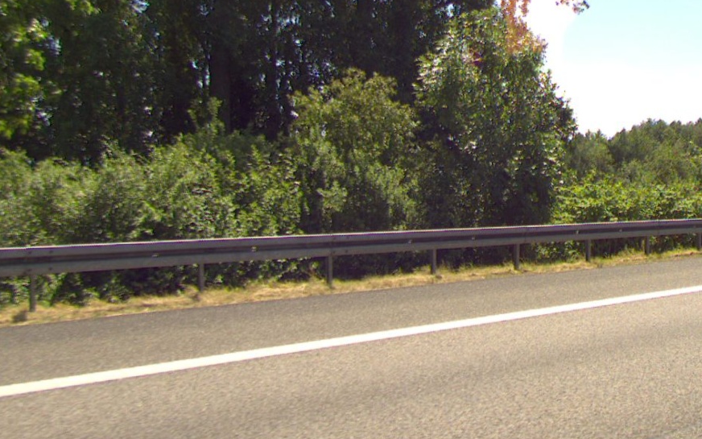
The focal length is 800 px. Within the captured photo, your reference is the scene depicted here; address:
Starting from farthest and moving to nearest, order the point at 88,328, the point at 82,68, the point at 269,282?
the point at 82,68 > the point at 269,282 > the point at 88,328

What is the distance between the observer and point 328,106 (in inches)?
627

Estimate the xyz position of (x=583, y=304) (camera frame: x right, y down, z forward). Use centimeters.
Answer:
(279, 99, 935)

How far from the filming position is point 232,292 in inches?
436

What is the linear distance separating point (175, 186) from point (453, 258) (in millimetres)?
5512

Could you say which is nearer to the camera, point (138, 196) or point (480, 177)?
point (138, 196)

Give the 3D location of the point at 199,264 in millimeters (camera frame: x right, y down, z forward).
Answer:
(-2304, 657, 12891)

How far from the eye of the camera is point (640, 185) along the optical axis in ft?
64.0

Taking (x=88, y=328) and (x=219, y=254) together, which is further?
(x=219, y=254)

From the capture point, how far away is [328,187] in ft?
49.0

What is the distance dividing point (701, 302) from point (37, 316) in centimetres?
768

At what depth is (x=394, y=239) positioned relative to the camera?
40.6 ft

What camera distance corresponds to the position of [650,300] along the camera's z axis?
969 cm

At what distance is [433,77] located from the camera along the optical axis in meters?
16.5

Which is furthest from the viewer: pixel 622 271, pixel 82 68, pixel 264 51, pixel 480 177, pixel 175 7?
pixel 264 51

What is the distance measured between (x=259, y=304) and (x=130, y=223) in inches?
141

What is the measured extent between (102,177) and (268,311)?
178 inches

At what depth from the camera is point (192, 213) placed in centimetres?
1371

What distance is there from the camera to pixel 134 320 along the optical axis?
9.05 m

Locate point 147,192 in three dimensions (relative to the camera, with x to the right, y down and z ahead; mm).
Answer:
(-3155, -433, 13222)

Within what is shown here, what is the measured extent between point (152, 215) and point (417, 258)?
525cm

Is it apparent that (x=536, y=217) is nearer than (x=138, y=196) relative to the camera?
No

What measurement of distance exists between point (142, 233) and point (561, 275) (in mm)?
6444
